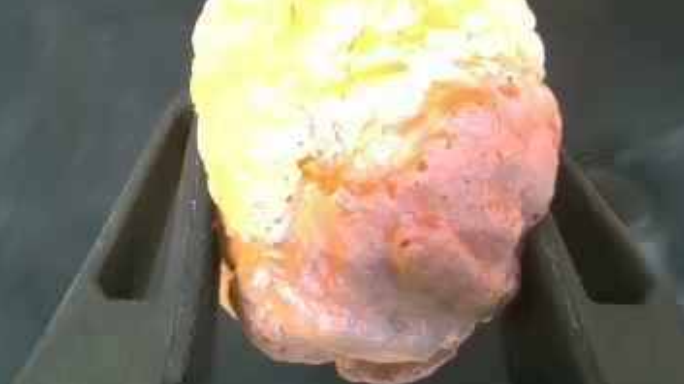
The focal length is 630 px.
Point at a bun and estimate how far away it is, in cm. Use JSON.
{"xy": [374, 127], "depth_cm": 7.5}
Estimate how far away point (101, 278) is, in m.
0.080
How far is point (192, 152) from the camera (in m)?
0.101
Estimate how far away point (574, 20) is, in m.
0.189
